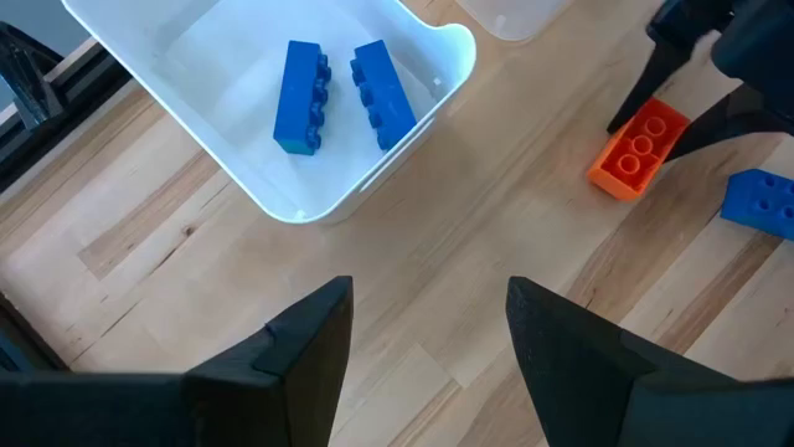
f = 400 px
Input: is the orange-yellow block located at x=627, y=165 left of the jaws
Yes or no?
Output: no
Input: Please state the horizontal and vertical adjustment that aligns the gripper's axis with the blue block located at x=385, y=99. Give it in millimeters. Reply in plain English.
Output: To center the blue block located at x=385, y=99 on the tool axis, the gripper moves 20 millimeters to the left and 45 millimeters up.
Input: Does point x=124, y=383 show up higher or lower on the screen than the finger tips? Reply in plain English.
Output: In the image, point x=124, y=383 appears lower than the finger tips.
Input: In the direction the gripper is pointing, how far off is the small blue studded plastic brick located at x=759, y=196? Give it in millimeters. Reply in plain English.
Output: The approach depth from the fingertips to the small blue studded plastic brick located at x=759, y=196 is about 150 millimeters.
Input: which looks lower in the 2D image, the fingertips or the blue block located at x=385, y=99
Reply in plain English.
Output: In the 2D image, the fingertips appear lower than the blue block located at x=385, y=99.
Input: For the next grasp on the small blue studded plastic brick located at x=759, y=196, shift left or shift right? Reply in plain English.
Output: Relative to the gripper, the small blue studded plastic brick located at x=759, y=196 is on the right.
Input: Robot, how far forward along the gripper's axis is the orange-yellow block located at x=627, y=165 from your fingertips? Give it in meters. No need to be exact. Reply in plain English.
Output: Along the gripper's pointing direction, the orange-yellow block located at x=627, y=165 lies ahead of the fingertips by 0.16 meters.
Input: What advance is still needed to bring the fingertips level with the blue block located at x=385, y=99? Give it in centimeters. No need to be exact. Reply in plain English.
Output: Measured along the approach axis, the fingertips are short of the blue block located at x=385, y=99 by 16 centimeters.
